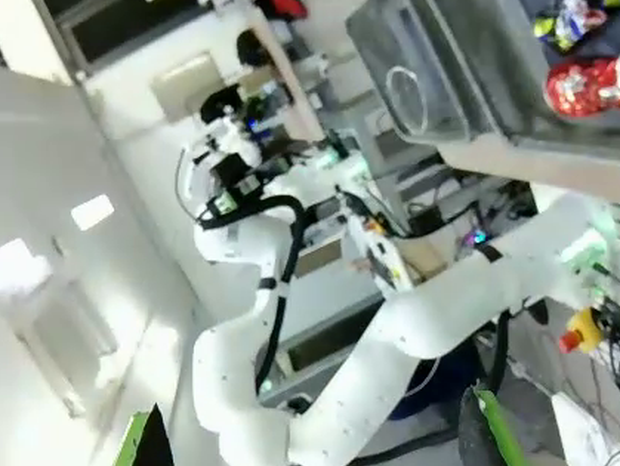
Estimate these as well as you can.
the surface at (268,40) camera range (metres) = 2.15
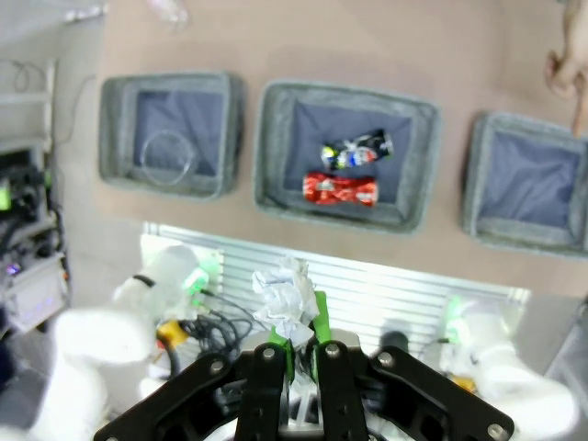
the surface at (500,84) camera range (metres) = 0.48
